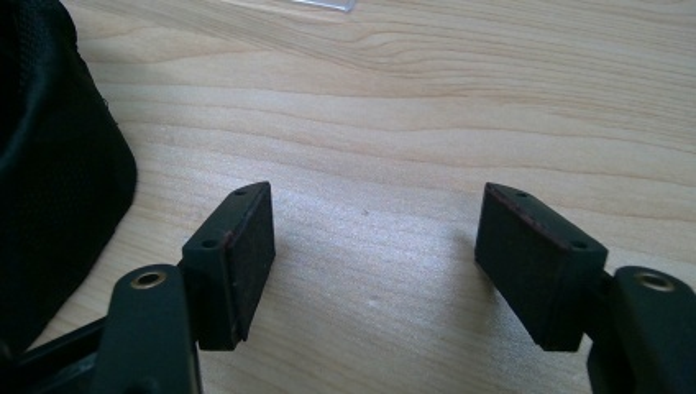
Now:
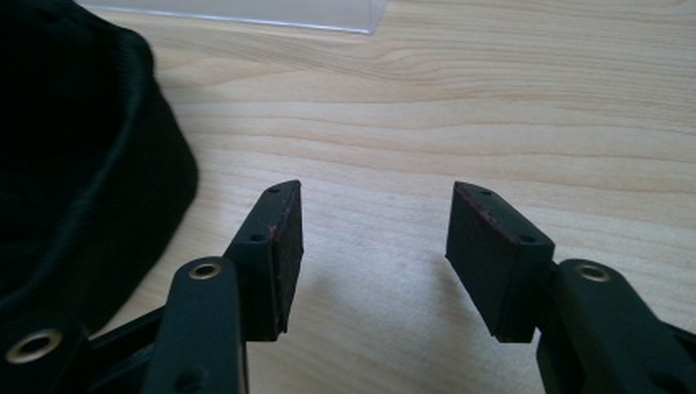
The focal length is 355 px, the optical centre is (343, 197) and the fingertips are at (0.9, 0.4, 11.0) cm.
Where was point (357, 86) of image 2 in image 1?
[330, 74]
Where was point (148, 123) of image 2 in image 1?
[60, 117]
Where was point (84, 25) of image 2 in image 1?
out of view
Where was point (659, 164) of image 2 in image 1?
[657, 186]
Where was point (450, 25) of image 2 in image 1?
[438, 8]
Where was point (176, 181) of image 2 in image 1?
[106, 185]
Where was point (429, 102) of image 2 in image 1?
[412, 99]
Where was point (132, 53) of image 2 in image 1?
[36, 20]
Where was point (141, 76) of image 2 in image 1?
[51, 53]
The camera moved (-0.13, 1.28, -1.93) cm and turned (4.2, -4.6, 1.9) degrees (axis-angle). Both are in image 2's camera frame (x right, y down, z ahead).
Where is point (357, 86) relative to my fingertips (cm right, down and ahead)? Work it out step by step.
Match in image 1: (330, 74)
Lens distortion: small
With the camera's turn undone = (330, 74) rotated by (-4.2, 4.6, -1.9) degrees = (355, 103)
Parallax in y = 103 − 86 = 17 px
Pixels from centre = 103 − 197 = -94 px
Depth = (focal length × move down − pixels from centre × move ahead) ÷ parallax = (355 × 1.28 − (-94) × (-1.93)) ÷ 17 = (454.4 − 181.42) ÷ 17 = 272.98 ÷ 17 = 16.1 cm
Right of the camera = (x − centre x) × depth ÷ focal length = (357 − 343) × 16.1 ÷ 355 = 0.6 cm
Down from the camera = (y − centre y) × depth ÷ focal length = (86 − 197) × 16.1 ÷ 355 = -5.0 cm
Offset = (right, down, depth) − fingertips = (0.6, -5.0, 16.1) − (0.9, 0.4, 11.0) = (-0.3, -5.4, 5.1) cm
Between the fingers? no
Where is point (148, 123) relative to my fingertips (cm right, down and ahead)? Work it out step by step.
Match in image 1: (60, 117)
Lens distortion: small
With the camera's turn undone = (60, 117) rotated by (-4.2, 4.6, -1.9) degrees = (105, 156)
Parallax in x = 105 − 148 = -43 px
Pixels from centre = 105 − 343 = -238 px
Depth = (focal length × move right − pixels from centre × move ahead) ÷ parallax = (355 × (-0.13) − (-238) × (-1.93)) ÷ (-43) = (-46.15 − 459.34) ÷ (-43) = -505.49 ÷ (-43) = 11.8 cm
Right of the camera = (x − centre x) × depth ÷ focal length = (148 − 343) × 11.8 ÷ 355 = -6.5 cm
Down from the camera = (y − centre y) × depth ÷ focal length = (123 − 197) × 11.8 ÷ 355 = -2.5 cm
Offset = (right, down, depth) − fingertips = (-6.5, -2.5, 11.8) − (0.9, 0.4, 11.0) = (-7.4, -2.9, 0.8) cm
Between the fingers? no
